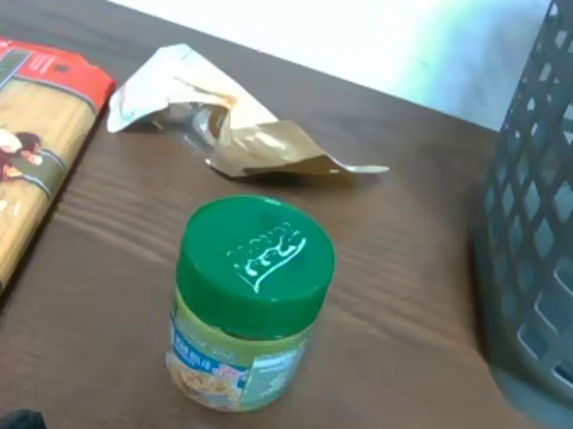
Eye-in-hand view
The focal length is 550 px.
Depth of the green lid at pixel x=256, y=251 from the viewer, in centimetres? 22.8 centimetres.
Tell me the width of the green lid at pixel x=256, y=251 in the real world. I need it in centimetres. 6.1 centimetres.
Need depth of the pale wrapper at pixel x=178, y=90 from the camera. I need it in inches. 16.0 inches.
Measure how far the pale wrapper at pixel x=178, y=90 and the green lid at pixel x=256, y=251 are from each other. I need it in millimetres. 228 millimetres.
